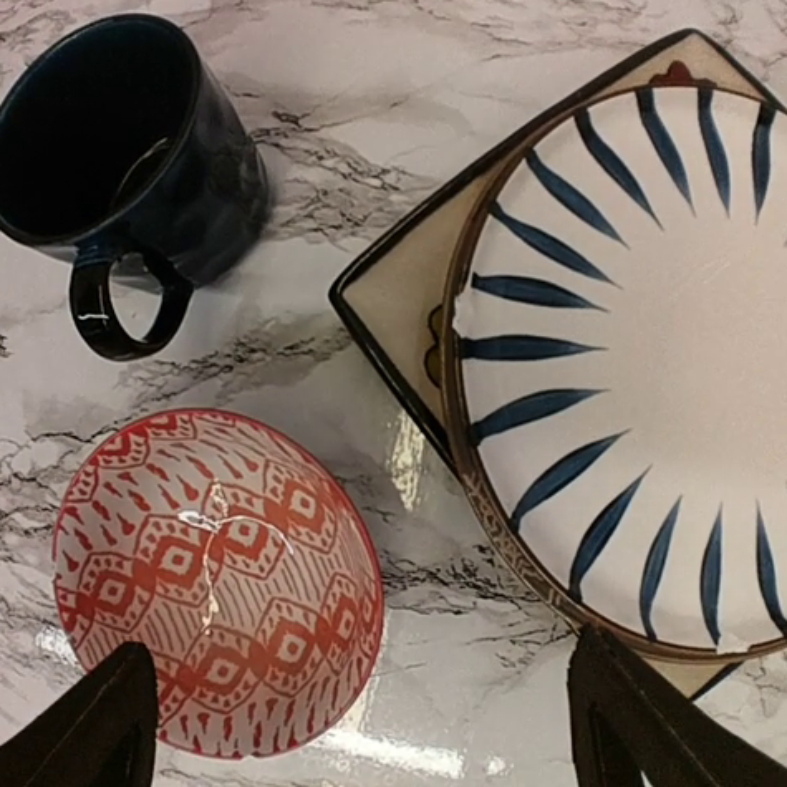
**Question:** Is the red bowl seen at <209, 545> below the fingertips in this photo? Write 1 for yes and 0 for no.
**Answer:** 0

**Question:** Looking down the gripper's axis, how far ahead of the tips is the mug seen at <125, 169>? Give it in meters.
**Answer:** 0.194 meters

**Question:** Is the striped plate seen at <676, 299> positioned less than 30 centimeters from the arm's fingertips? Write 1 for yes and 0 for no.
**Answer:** 1

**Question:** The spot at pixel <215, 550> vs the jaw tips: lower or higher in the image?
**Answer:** higher

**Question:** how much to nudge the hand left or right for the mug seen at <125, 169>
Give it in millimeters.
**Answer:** 104 millimeters to the left

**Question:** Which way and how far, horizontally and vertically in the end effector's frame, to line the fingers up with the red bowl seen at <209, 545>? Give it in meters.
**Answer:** 0.057 meters to the left, 0.063 meters down

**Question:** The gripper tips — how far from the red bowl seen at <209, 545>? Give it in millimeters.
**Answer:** 134 millimeters

